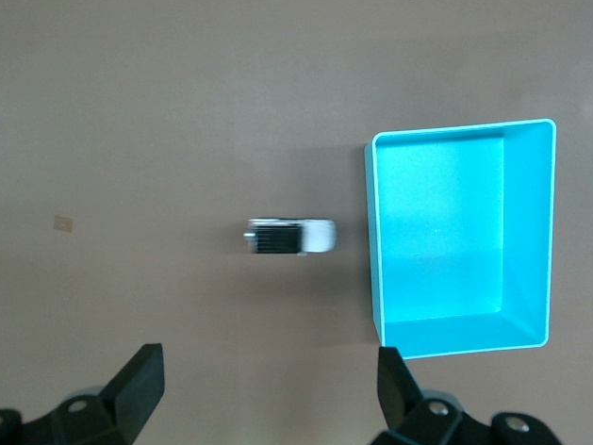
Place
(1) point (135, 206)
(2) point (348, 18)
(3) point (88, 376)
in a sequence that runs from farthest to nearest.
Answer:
(3) point (88, 376)
(1) point (135, 206)
(2) point (348, 18)

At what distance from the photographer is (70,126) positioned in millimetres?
562

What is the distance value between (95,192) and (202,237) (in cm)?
18.2

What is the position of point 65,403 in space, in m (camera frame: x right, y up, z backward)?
(-0.068, -0.054, -0.107)

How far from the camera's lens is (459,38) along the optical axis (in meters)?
0.548

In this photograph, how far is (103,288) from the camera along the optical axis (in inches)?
23.73

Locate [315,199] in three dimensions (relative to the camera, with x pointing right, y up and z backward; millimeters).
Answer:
(30, 37, -584)

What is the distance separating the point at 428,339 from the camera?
550 millimetres

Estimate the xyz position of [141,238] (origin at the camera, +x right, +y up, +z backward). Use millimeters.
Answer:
(-250, -25, -590)

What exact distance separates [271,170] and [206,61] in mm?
188

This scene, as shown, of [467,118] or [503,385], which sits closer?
[467,118]

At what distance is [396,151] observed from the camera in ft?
1.875

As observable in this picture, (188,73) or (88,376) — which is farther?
(88,376)

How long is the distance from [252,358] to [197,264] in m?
0.189

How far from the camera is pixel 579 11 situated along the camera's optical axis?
0.544m

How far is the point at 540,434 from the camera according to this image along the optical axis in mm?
93

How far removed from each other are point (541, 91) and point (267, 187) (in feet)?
1.488

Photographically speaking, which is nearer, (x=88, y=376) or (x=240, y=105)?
(x=240, y=105)

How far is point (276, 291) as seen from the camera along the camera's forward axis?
0.607m

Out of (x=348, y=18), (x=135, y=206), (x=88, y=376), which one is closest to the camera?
(x=348, y=18)

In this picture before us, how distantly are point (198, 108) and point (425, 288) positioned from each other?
1.532 ft

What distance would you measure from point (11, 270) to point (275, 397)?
490mm

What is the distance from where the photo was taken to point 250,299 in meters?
0.609
